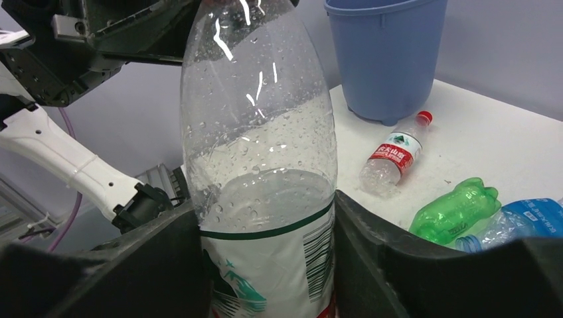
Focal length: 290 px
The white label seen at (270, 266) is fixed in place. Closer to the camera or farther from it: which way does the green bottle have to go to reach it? closer
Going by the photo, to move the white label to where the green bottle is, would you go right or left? right
